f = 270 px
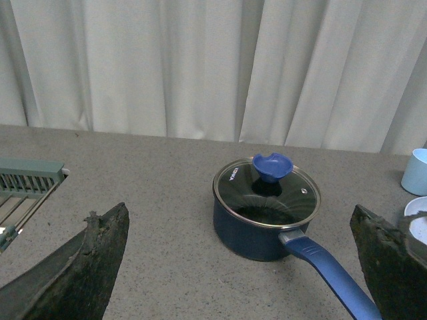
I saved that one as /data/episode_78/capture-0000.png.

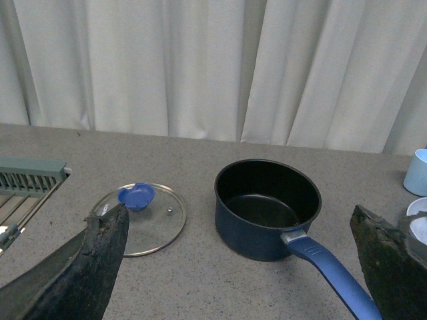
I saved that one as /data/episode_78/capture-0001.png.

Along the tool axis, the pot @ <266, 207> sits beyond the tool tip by 31.8 cm.
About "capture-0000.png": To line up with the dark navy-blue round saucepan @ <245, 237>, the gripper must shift right.
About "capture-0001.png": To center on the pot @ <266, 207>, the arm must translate right.
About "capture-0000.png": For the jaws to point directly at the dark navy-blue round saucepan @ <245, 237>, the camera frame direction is down.
